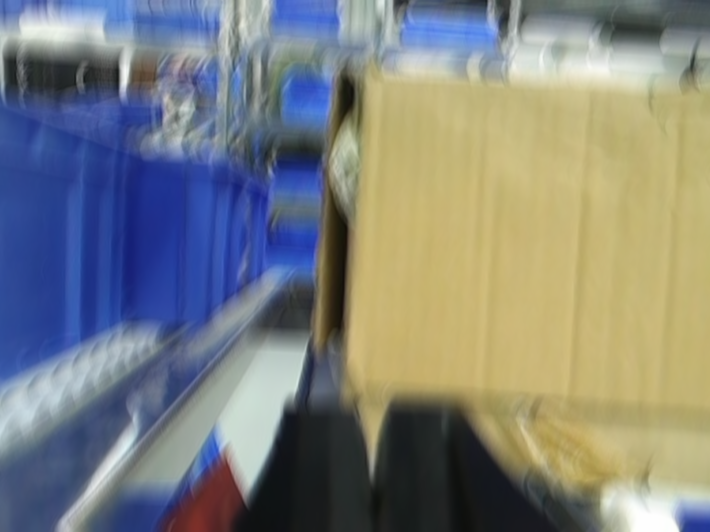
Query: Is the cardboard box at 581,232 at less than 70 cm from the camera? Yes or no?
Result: Yes
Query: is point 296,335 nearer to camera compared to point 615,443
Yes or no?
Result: No
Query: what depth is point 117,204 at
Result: 55.9 cm
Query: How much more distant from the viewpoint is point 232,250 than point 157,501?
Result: 45.1 cm
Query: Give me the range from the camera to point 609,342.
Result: 31.7 cm
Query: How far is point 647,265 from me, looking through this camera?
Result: 31.5 cm
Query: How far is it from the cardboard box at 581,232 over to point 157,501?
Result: 22.6 cm
